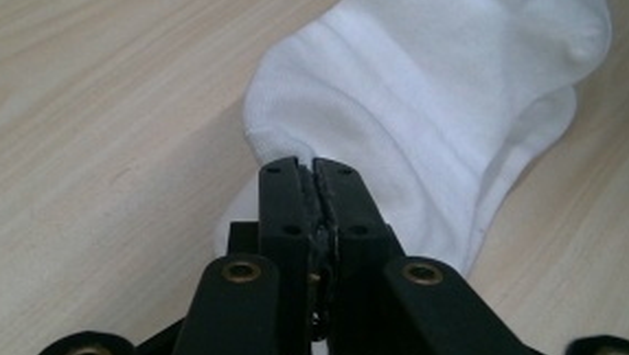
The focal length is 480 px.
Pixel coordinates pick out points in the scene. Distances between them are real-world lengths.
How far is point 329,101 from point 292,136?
0.013m

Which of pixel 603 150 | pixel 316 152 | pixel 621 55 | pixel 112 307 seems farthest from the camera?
pixel 621 55

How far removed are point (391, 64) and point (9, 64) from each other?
14.9 centimetres

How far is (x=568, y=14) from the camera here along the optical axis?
6.93 inches

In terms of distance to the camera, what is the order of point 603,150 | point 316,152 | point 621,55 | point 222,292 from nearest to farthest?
point 222,292
point 316,152
point 603,150
point 621,55

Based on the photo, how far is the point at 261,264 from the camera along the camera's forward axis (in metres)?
0.074

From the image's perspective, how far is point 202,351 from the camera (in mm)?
57

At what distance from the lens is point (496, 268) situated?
182 millimetres

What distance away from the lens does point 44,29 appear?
19.1 cm

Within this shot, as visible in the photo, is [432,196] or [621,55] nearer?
[432,196]

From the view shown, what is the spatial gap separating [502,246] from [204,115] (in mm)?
125

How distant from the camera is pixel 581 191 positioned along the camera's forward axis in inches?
8.15

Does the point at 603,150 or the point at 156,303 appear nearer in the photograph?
the point at 156,303

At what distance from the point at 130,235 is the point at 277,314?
0.110 m

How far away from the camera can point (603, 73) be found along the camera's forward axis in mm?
244

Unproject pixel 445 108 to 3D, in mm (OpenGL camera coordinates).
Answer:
(46, 24, -174)

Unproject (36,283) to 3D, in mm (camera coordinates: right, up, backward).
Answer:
(-90, -34, -144)

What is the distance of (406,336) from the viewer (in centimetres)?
6.7

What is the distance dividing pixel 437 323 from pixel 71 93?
16.9cm

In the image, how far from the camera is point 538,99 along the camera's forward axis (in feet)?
0.621

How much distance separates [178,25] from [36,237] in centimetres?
10.9

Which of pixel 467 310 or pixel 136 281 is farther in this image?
pixel 136 281

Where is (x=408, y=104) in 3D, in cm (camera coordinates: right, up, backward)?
(3.2, 2.5, -16.8)
